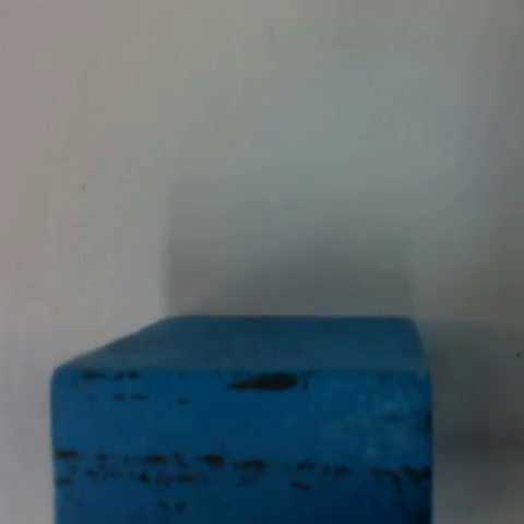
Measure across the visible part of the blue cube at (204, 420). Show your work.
True size: about 5.1 cm
Edge pixels: (52, 420), (430, 420)
Size in pixels = 430 - 52 = 378 px
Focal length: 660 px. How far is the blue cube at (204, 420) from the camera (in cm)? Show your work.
Distance = focal length * true size / size in pixels = 660 * 5.1 / 378 = 8.9 cm
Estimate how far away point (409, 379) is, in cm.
8.8
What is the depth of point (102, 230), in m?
0.14
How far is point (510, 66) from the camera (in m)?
0.13
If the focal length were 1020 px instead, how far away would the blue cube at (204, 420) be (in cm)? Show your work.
Distance = focal length * true size / size in pixels = 1020 * 5.1 / 378 = 13.8 cm
